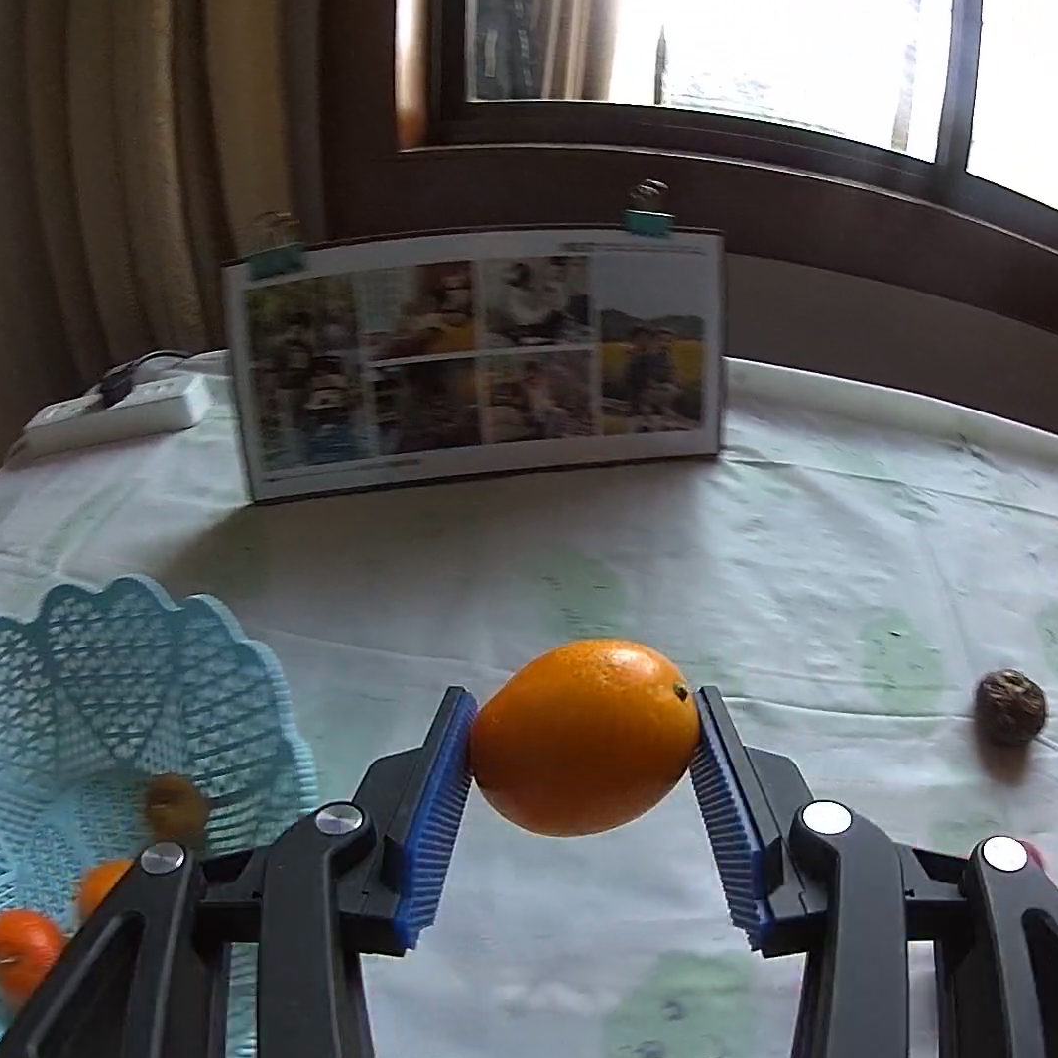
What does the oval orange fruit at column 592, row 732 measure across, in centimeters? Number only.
4.4
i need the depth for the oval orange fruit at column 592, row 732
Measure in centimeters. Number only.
10.2
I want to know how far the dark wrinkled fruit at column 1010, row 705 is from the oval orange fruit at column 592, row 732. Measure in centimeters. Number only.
21.7
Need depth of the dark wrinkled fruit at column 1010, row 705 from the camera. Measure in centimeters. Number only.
21.0
